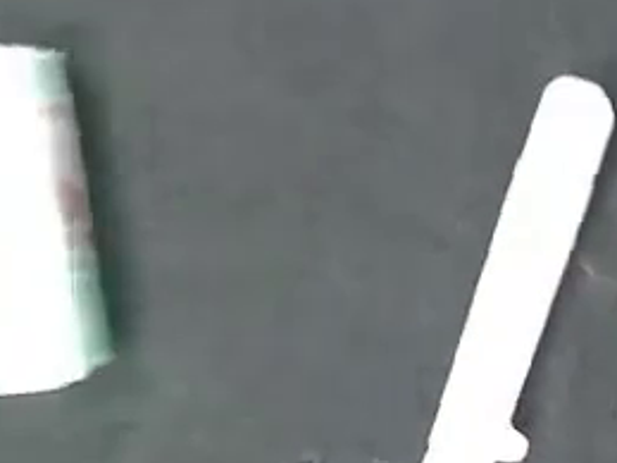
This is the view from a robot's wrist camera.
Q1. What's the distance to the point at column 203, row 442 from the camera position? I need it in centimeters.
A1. Roughly 21.6 cm.

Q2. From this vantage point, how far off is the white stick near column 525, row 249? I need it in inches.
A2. The depth is 7.8 in.

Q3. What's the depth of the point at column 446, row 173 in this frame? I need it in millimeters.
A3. I'd say 199 mm.

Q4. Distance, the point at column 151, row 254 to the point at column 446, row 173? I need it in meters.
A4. That's roughly 0.058 m.

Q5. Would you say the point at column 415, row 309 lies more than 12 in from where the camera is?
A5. No

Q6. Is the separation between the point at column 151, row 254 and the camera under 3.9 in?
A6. No

